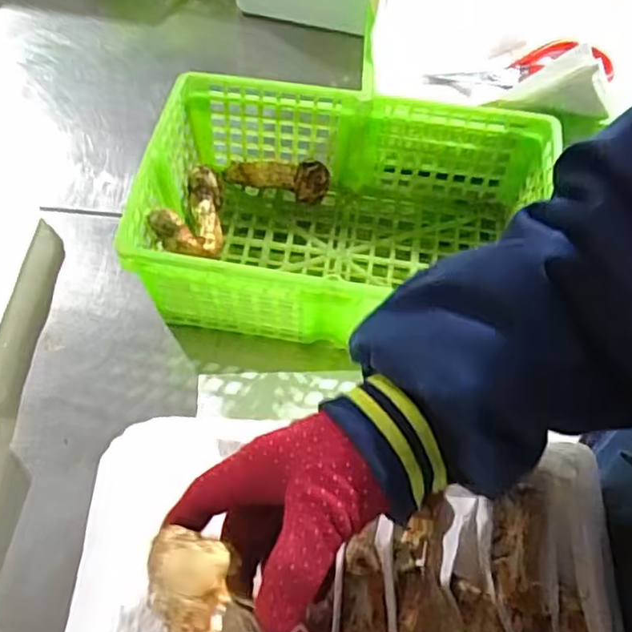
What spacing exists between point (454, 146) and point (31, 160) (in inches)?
17.09

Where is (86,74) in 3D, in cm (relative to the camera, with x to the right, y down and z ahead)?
(-27.0, -28.3, 74.7)

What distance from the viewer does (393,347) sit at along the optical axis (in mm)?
290

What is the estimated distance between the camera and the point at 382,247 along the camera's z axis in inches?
24.16

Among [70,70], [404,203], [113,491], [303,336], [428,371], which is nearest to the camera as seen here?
[428,371]

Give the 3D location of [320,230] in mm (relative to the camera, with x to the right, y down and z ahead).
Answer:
(3, -82, 621)

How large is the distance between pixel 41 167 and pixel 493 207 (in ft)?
1.54

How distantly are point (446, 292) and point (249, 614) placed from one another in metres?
0.17

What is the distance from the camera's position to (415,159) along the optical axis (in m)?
0.63

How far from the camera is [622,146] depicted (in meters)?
0.33

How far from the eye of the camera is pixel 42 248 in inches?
24.22

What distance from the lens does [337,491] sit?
0.28 metres

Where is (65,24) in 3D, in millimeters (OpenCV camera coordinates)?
(-305, -353, 774)

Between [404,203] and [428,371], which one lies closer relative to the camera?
[428,371]

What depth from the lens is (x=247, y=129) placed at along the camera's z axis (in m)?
0.62

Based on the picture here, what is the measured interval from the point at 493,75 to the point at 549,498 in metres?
0.44

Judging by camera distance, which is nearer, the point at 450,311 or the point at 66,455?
the point at 450,311

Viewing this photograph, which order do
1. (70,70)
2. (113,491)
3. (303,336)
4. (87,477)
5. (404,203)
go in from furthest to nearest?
(70,70) > (404,203) > (303,336) > (87,477) > (113,491)

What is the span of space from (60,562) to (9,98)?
526 mm

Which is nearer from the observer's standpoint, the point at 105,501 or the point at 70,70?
the point at 105,501

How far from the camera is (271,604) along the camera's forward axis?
10.50 inches

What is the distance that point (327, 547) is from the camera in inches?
10.68

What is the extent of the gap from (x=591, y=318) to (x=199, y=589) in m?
0.21
